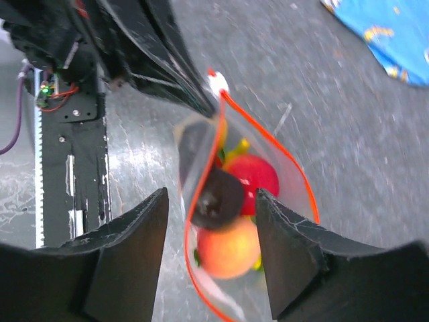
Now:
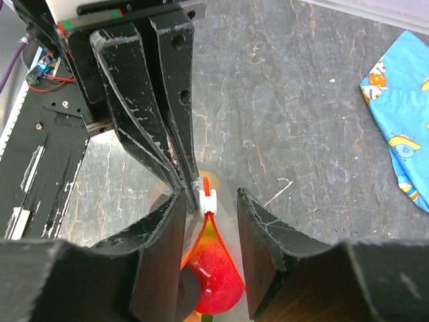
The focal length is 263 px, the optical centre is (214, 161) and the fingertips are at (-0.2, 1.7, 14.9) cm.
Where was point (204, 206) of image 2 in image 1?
[214, 88]
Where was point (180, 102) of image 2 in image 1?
[169, 26]
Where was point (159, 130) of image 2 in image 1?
[163, 52]
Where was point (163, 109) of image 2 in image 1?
[160, 35]
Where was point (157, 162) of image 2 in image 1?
[171, 86]
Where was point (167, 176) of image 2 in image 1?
[182, 97]
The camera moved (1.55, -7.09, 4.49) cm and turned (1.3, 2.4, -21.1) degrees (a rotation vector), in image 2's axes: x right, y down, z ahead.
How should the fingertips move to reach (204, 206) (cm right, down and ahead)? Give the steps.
In image 1: (214, 88)
Lens distortion: small
With the camera's turn undone = (214, 88) rotated by (-1.3, -2.4, 21.1) degrees = (228, 97)
Disparity in y = 97 − 206 = -109 px
Pixels from centre = 97 − 161 = -64 px
Depth = (focal length × move down − pixels from centre × move ahead) ÷ disparity = (263 × (-7.09) − (-64) × 4.49) ÷ (-109) = (-1864.67 − (-287.36)) ÷ (-109) = -1577.31 ÷ (-109) = 14.5 cm
Right of the camera = (x − centre x) × depth ÷ focal length = (204 − 214) × 14.5 ÷ 263 = -0.6 cm
Down from the camera = (y − centre y) × depth ÷ focal length = (206 − 161) × 14.5 ÷ 263 = 2.5 cm
From the fingertips = (right, down, depth) − fingertips = (-0.6, 2.5, 14.5) − (-0.2, 1.7, 14.9) = (-0.4, 0.8, -0.4) cm
Between the fingers? yes
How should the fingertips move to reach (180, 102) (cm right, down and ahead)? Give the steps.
In image 1: (169, 26)
Lens distortion: small
With the camera's turn undone = (169, 26) rotated by (-1.3, -2.4, 21.1) degrees = (209, 24)
Disparity in y = 24 − 102 = -78 px
Pixels from centre = 24 − 161 = -137 px
Depth = (focal length × move down − pixels from centre × move ahead) ÷ disparity = (263 × (-7.09) − (-137) × 4.49) ÷ (-78) = (-1864.67 − (-615.13)) ÷ (-78) = -1249.54 ÷ (-78) = 16.0 cm
Right of the camera = (x − centre x) × depth ÷ focal length = (180 − 214) × 16.0 ÷ 263 = -2.1 cm
Down from the camera = (y − centre y) × depth ÷ focal length = (102 − 161) × 16.0 ÷ 263 = -3.6 cm
From the fingertips = (right, down, depth) − fingertips = (-2.1, -3.6, 16.0) − (-0.2, 1.7, 14.9) = (-1.9, -5.3, 1.1) cm
Between the fingers? no
